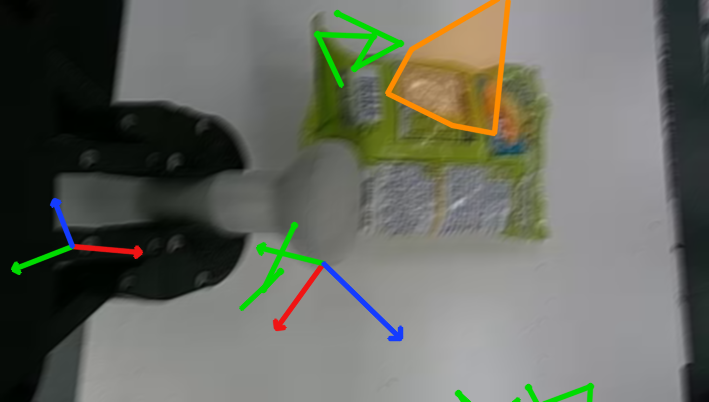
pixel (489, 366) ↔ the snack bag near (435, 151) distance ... 21 cm
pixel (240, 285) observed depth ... 27 cm
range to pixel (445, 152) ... 28 cm
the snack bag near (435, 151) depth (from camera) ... 27 cm
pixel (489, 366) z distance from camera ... 33 cm
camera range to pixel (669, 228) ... 44 cm
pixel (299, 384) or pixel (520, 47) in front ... Pixel (299, 384)
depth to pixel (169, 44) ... 26 cm
